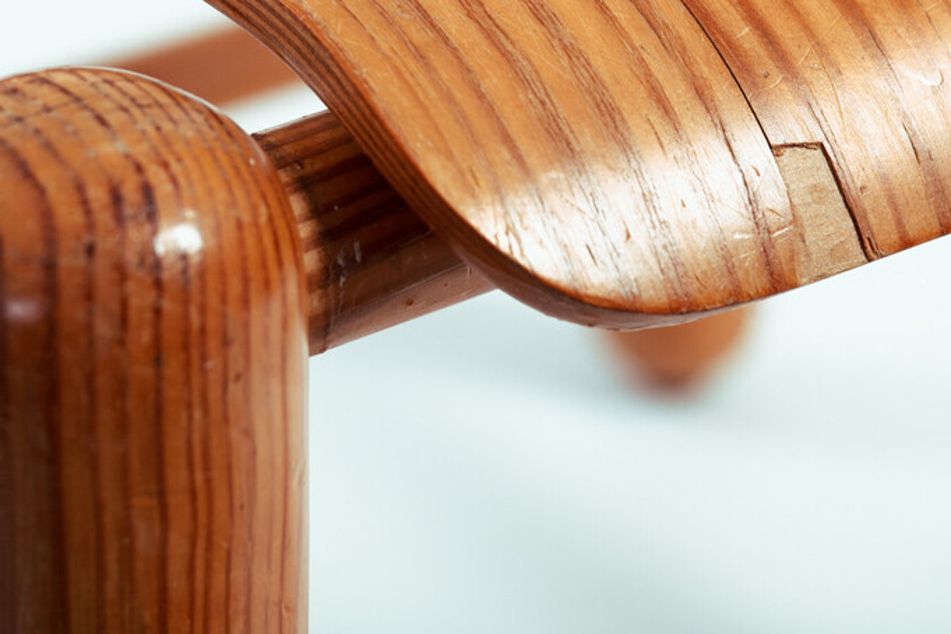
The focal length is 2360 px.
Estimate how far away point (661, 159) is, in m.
0.373
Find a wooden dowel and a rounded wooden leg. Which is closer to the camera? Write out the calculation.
Wooden dowel: pixel (359, 238), depth ≈ 38.8 cm
Rounded wooden leg: pixel (680, 349), depth ≈ 72.6 cm
Depths: 38.8 < 72.6
Closer to the camera: wooden dowel
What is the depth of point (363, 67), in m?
0.375
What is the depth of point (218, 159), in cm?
36.6
